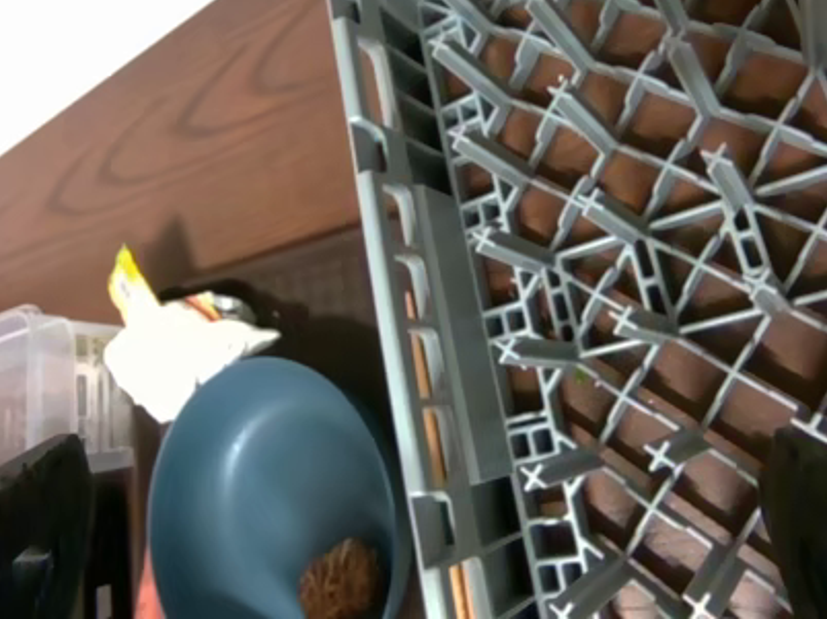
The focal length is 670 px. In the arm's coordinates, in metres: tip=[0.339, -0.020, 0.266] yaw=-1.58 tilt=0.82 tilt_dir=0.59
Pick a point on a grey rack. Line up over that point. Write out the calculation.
Grey rack: at (478, 5)
Where the gripper would land: (725, 424)
Offset right in the image ≈ -0.113 m
Offset up in the image ≈ 0.242 m
Image right, in the arm's axes = (cos(yaw), sin(yaw)) = (cos(-1.58), sin(-1.58)) = (-0.009, -1.000)
Image up, in the arm's axes = (-sin(yaw), cos(yaw)) = (1.000, -0.009)
Move = offset right × image right + offset up × image up = -0.113 × (-0.009, -1.000) + 0.242 × (1.000, -0.009) = (0.243, 0.111) m
Goal = tip + move = (0.339, -0.020) + (0.243, 0.111) = (0.582, 0.091) m
Distance to move = √(0.243² + 0.111²) = 0.267 m
Lined up already (within 0.02 m)? 0.267 ≥ 0.02, so no
